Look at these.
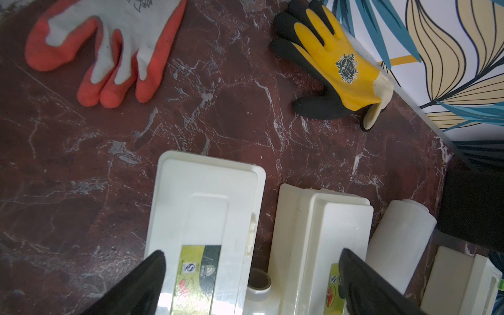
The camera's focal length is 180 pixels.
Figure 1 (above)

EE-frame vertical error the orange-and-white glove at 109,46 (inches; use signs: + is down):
-3.9
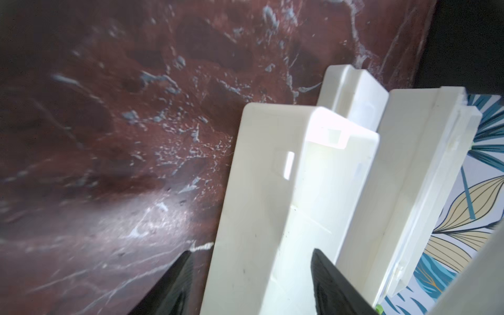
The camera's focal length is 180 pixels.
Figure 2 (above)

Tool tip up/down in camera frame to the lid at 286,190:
up
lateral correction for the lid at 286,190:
right
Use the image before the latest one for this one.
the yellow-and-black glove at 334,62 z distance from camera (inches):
10.1
